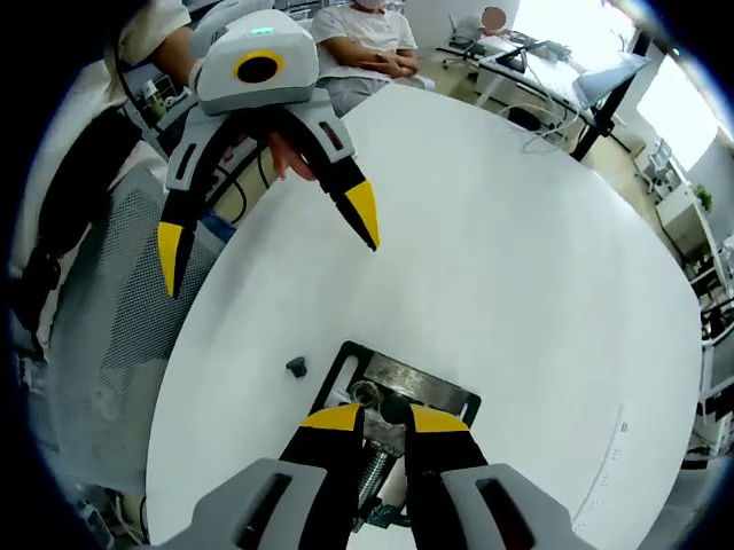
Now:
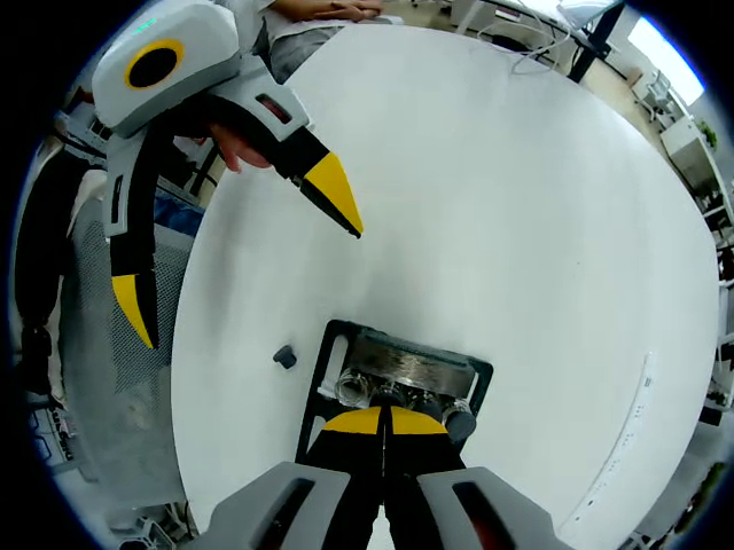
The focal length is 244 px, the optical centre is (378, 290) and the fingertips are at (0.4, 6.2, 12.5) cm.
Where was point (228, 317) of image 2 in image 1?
[246, 319]
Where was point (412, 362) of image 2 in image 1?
[418, 378]
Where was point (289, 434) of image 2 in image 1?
[284, 442]
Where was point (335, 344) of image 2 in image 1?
[346, 363]
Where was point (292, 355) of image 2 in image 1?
[303, 366]
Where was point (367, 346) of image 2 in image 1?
[381, 360]
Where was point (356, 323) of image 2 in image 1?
[367, 347]
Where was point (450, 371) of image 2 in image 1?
[449, 390]
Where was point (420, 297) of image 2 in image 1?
[424, 330]
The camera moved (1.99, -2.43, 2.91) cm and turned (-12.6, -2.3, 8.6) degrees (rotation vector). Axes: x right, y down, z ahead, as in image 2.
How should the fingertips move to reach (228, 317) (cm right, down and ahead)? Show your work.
In image 1: (246, 319)
Lens distortion: too large to triangulate
Depth ≈ 20.0 cm
Right of the camera ≈ -14.3 cm
Down from the camera ≈ 2.6 cm
Offset = (right, down, depth) − fingertips = (-14.3, 2.6, 20.0) − (0.4, 6.2, 12.5) = (-14.7, -3.6, 7.5) cm
Is that point where the fingertips would close? no
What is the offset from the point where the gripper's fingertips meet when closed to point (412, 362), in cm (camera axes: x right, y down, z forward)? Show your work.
In image 1: (418, 378)
Lens distortion: small
With the camera's turn undone = (418, 378) rotated by (12.6, 2.3, -8.6) degrees = (434, 314)
Parallax in y = 314 − 362 = -48 px
Pixels from centre = 314 − 290 = 24 px
Depth = (focal length × move down − pixels from centre × move ahead) ÷ parallax = (244 × (-2.43) − 24 × 2.91) ÷ (-48) = (-592.92 − 69.84) ÷ (-48) = -662.76 ÷ (-48) = 13.8 cm
Right of the camera = (x − centre x) × depth ÷ focal length = (412 − 378) × 13.8 ÷ 244 = 1.9 cm
Down from the camera = (y − centre y) × depth ÷ focal length = (362 − 290) × 13.8 ÷ 244 = 4.1 cm
Offset = (right, down, depth) − fingertips = (1.9, 4.1, 13.8) − (0.4, 6.2, 12.5) = (1.5, -2.1, 1.3) cm
Is that point where the fingertips would close? no
